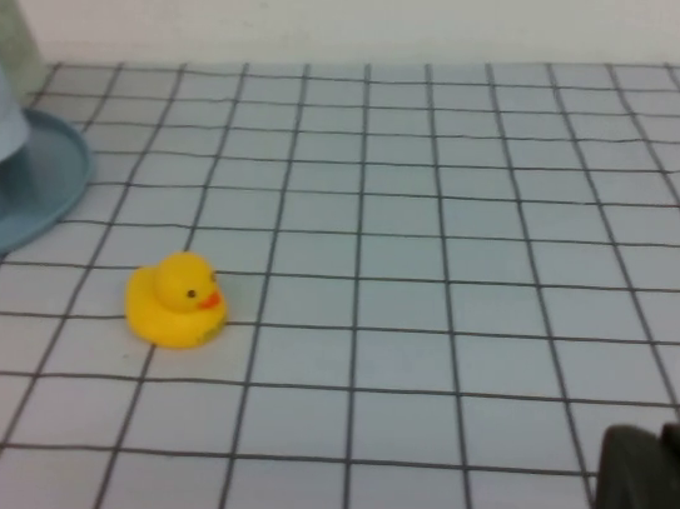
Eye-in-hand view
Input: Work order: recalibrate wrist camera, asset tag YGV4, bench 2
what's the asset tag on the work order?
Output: YGV4
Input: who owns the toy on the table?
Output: can't tell from the photo
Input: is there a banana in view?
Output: no, no banana
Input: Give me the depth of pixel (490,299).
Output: 368 millimetres
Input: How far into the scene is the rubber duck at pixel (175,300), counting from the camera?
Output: 325 millimetres
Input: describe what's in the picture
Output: A small yellow toy duck with an orange beak sits on a white surface with a dark grid, with part of a blue-grey round object at the left edge and something dark in the bottom right corner.
